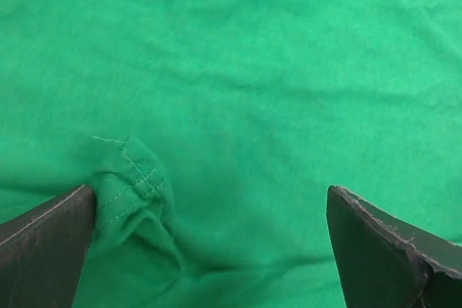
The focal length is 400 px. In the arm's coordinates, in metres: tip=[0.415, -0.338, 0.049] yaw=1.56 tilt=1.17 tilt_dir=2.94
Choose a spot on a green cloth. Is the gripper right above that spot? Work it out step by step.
Green cloth: at (180, 53)
Spot straight below the gripper: (181, 203)
Gap right in the picture ≈ -0.004 m
Gap up in the picture ≈ 0.072 m
Picture right, in the arm's axes = (cos(yaw), sin(yaw)) = (cos(1.56), sin(1.56)) = (0.011, 1.000)
Picture up, in the arm's axes = (-sin(yaw), cos(yaw)) = (-1.000, 0.011)
Move = gap right × picture right + gap up × picture up = -0.004 × (0.011, 1.000) + 0.072 × (-1.000, 0.011) = (-0.072, -0.003) m
Goal = tip + move = (0.415, -0.338) + (-0.072, -0.003) = (0.343, -0.341) m
Length of the move = √((-0.072)² + (-0.003)²) = 0.072 m
Lined up (within 0.02 m)? 0.072 ≥ 0.02, so no
